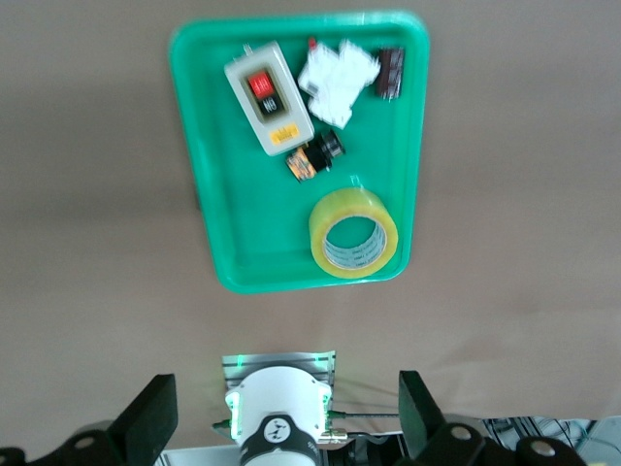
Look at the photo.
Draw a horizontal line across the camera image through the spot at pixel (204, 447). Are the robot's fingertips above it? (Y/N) Y.
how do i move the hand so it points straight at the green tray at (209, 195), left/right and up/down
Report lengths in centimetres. Go 11.7 cm left and 8.7 cm up.
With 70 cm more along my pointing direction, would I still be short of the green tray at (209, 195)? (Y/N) N.
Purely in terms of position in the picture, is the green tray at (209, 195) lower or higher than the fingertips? The green tray at (209, 195) is higher in the picture.
